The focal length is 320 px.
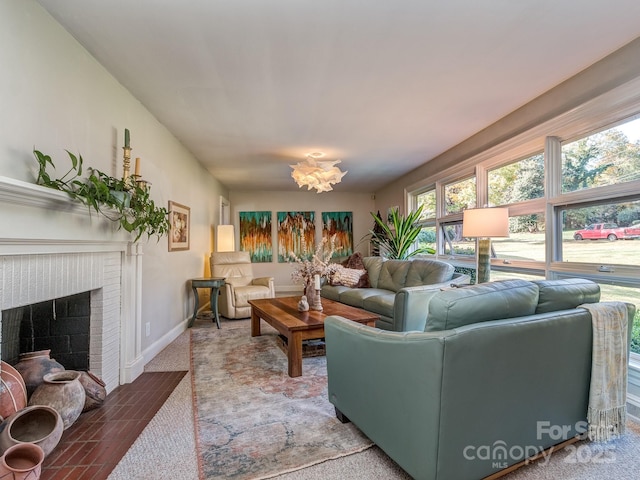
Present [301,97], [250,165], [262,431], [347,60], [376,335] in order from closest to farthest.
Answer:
[376,335] → [262,431] → [347,60] → [301,97] → [250,165]

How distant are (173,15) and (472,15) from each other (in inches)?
65.1

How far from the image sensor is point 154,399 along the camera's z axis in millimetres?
2201

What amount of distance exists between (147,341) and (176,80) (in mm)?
2296

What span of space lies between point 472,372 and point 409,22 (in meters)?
1.85

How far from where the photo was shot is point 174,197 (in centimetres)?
374

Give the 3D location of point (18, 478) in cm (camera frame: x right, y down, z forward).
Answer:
(-123, 97, 129)

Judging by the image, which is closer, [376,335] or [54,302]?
[376,335]

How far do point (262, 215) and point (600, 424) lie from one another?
654 cm

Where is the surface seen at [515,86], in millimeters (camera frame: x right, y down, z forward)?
(1588, -1247, 2580)

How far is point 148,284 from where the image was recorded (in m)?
3.02

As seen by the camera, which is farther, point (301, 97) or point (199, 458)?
point (301, 97)

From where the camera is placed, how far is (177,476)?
1438 millimetres

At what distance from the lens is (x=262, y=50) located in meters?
2.07

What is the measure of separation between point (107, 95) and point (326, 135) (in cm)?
213

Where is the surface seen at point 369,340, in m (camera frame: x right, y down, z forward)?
(0.24, 0.49, 1.54)

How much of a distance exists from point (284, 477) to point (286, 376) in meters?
1.14

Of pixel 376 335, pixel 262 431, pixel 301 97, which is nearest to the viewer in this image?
pixel 376 335

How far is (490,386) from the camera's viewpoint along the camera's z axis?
4.21ft

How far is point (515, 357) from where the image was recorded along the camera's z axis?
4.38ft

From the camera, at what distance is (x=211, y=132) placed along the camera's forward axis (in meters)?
3.54

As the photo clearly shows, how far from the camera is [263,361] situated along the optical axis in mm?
2902

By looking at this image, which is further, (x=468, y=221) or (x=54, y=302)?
(x=468, y=221)
